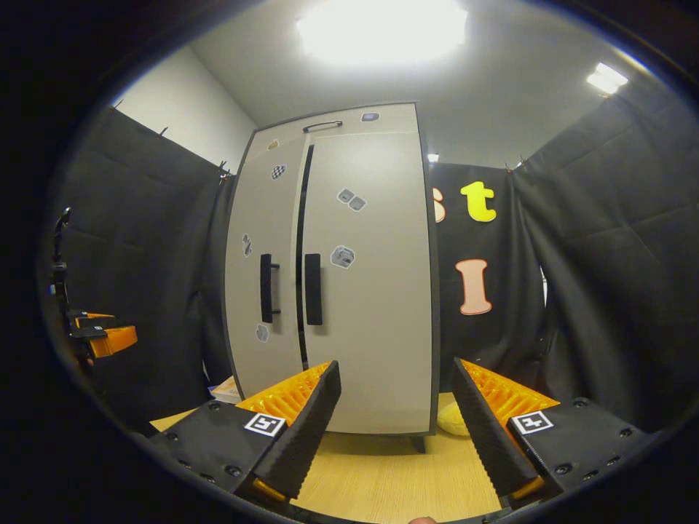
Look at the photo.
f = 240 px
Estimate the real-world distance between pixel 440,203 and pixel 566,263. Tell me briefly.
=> About 764 mm apart.
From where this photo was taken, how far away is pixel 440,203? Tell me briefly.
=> 1191 mm or so.
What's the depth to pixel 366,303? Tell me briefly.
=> Its depth is about 426 mm.
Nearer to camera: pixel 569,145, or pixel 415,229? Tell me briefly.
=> Pixel 415,229 is nearer.
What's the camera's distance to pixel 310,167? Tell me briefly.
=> 515 mm, roughly.
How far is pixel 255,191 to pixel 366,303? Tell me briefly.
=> I get 423 mm.
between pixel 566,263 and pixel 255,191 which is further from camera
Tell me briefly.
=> Looks like pixel 566,263.
